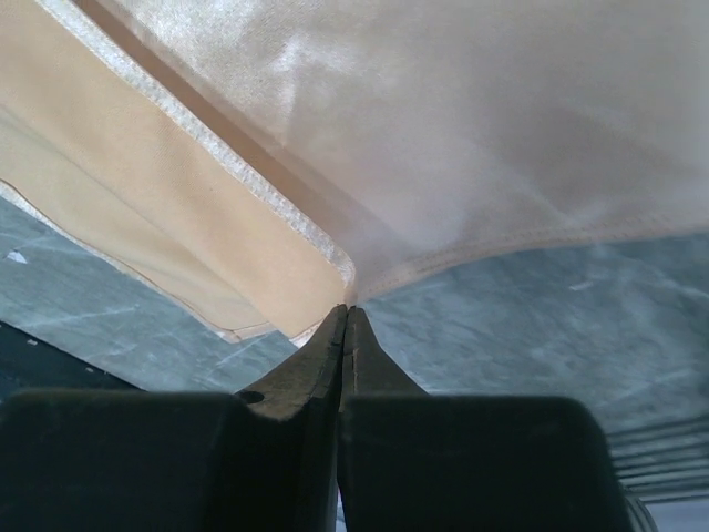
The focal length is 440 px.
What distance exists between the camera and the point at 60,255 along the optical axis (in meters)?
0.21

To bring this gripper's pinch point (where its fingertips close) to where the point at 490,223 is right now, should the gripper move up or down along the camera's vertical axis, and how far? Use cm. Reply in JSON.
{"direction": "up", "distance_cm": 3.4}

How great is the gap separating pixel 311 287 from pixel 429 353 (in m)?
0.09

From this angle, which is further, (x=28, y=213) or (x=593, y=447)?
(x=28, y=213)

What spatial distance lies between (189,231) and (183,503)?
0.15 m

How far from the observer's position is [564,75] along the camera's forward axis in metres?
0.12

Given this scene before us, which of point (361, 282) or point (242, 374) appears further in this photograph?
point (242, 374)

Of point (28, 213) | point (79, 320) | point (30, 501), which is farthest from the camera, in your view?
point (79, 320)

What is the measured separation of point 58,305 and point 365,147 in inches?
7.89

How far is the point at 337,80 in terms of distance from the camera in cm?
13.2

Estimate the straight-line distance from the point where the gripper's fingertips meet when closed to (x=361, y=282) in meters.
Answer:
0.05

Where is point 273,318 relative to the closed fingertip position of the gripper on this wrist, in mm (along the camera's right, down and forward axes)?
(-34, 5, 40)

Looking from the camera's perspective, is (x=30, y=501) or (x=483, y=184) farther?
(x=483, y=184)

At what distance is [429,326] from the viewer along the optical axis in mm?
214

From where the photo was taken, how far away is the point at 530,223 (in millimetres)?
163

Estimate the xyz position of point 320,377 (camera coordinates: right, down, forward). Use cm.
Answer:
(-0.8, 2.3, 8.7)

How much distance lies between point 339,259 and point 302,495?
0.348 feet

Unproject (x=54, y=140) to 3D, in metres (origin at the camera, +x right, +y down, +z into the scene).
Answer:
(-0.109, -0.044, 0.152)

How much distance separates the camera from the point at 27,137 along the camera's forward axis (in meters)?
0.16

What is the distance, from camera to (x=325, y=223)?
0.568 feet

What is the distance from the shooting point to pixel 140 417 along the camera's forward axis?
3.3cm

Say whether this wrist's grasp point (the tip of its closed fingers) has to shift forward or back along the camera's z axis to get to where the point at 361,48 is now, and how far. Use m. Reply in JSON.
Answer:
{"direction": "back", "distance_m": 0.025}

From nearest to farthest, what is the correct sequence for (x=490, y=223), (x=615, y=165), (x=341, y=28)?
(x=341, y=28)
(x=615, y=165)
(x=490, y=223)

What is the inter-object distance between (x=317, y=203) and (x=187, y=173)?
48 millimetres

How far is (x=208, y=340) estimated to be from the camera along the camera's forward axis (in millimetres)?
246

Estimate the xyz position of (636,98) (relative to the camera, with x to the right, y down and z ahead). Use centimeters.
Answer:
(8.0, -4.8, 12.6)

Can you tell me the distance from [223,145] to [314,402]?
0.11 m
